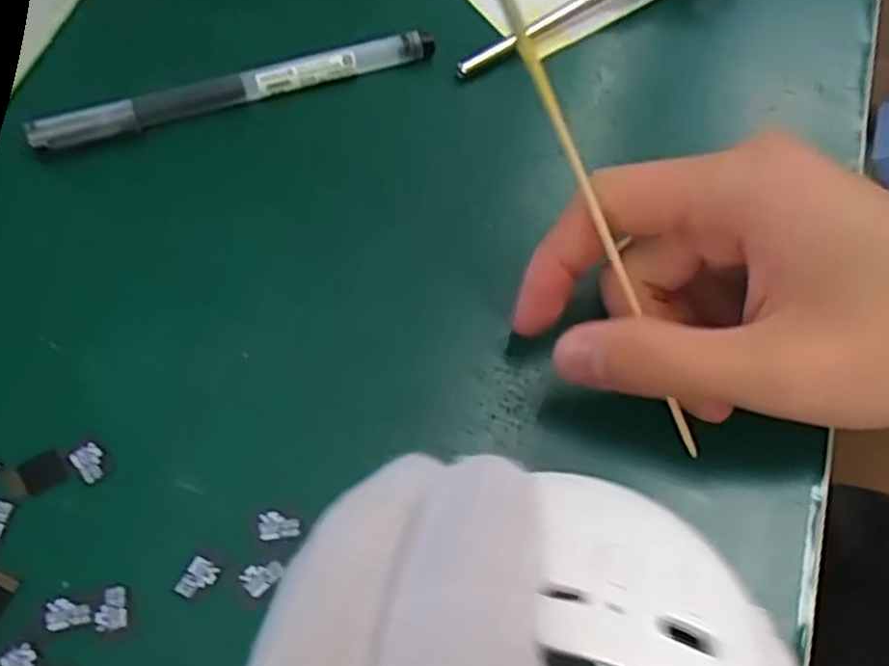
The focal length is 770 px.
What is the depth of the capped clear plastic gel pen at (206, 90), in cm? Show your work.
Opposite edges: (27, 140), (435, 43)
Actual size parallel to the image plane: about 15.2 cm
Size in the image = sqrt((435 - 27)^2 + (140 - 43)^2) = 419 px
Depth = focal length * actual size / size in the image = 770 * 15.2 / 419 = 27.9 cm
